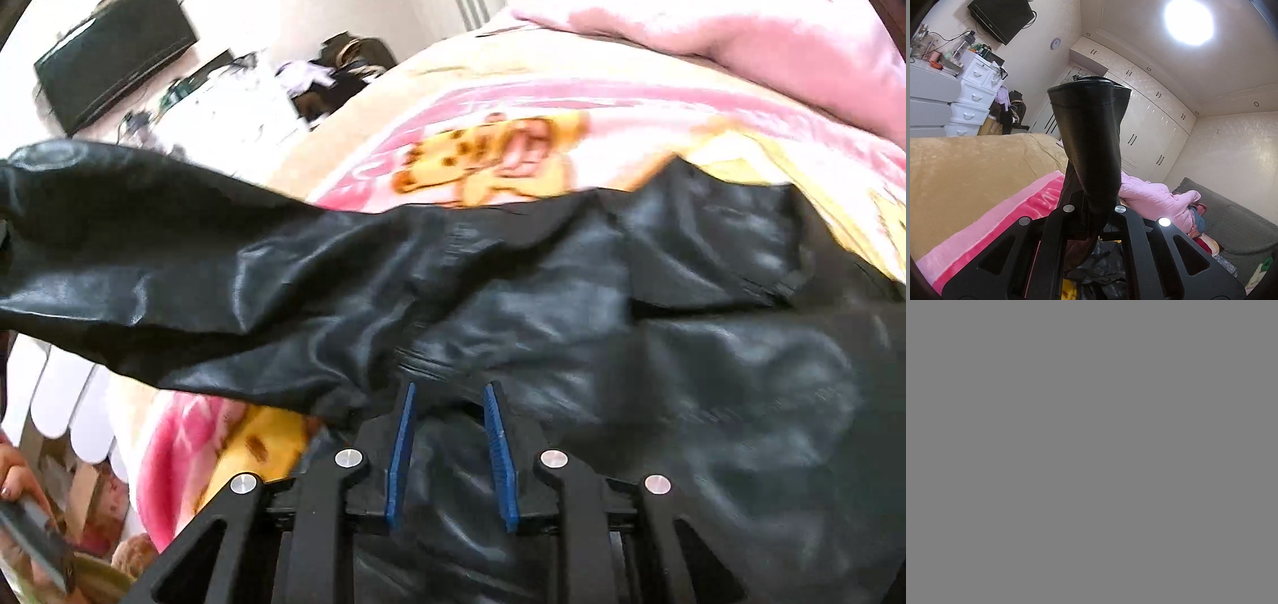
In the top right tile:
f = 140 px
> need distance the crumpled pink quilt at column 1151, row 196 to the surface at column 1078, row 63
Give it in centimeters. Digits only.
337
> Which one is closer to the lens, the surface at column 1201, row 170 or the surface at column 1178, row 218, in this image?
surface at column 1178, row 218
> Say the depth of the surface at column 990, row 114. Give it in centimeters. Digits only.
124
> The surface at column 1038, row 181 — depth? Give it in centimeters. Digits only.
57
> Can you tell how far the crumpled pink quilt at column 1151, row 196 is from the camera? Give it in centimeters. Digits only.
96
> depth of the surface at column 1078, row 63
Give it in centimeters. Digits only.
312
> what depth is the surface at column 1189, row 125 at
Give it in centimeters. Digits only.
285
